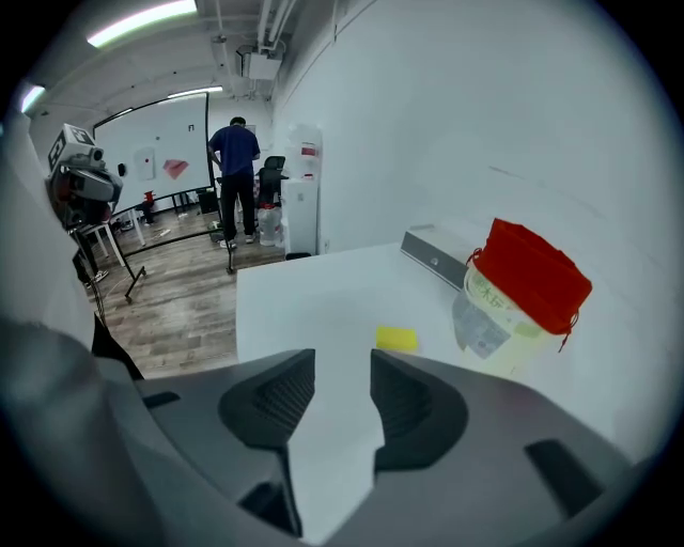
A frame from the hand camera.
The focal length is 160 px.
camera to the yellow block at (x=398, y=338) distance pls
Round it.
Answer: Estimated at 22 cm.
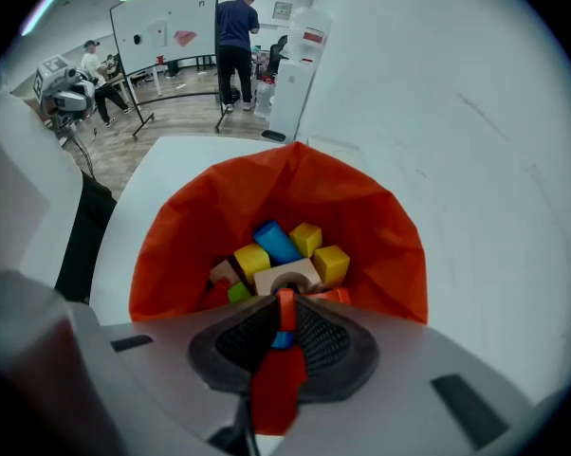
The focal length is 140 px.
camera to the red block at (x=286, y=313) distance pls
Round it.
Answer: Estimated at 10 cm.
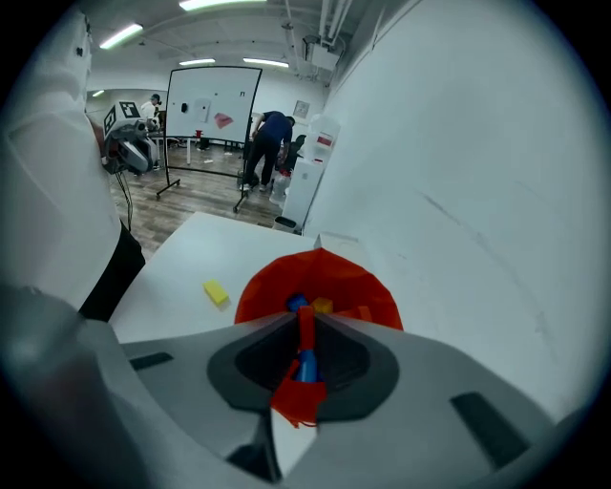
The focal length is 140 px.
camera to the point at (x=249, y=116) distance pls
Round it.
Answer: Estimated at 119 cm.
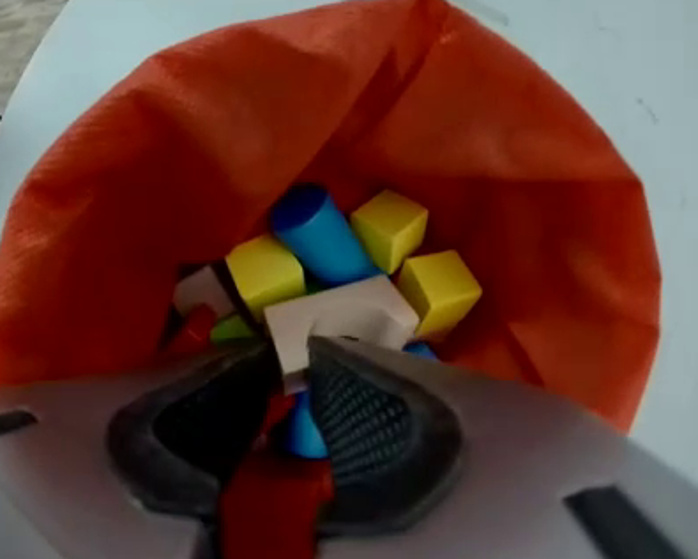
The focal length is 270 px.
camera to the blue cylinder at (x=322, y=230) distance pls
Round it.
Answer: Estimated at 11 cm.
